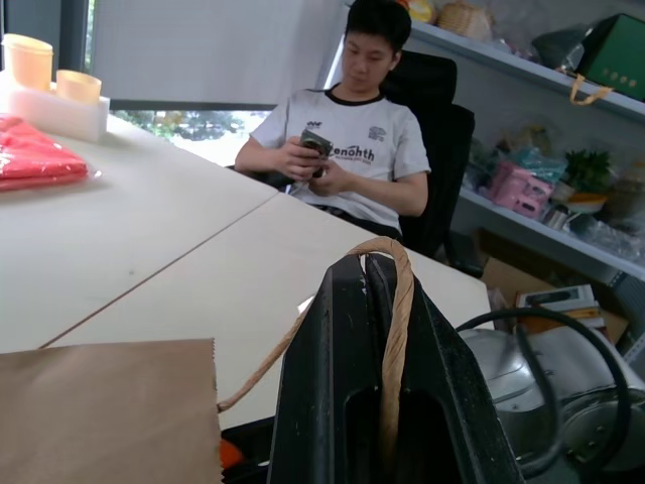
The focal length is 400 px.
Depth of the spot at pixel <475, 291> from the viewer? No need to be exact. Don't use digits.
twenty-six inches
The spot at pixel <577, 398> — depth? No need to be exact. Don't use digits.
eight inches
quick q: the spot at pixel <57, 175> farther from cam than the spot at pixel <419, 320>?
yep
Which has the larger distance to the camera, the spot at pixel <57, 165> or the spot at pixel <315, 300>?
the spot at pixel <57, 165>
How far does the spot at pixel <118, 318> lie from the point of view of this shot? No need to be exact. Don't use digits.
thirteen inches
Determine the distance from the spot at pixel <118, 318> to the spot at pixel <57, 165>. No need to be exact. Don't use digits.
ten inches
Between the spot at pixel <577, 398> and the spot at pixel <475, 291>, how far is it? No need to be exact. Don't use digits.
eighteen inches
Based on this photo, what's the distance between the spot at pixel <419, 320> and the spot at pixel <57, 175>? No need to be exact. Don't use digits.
twenty-one inches
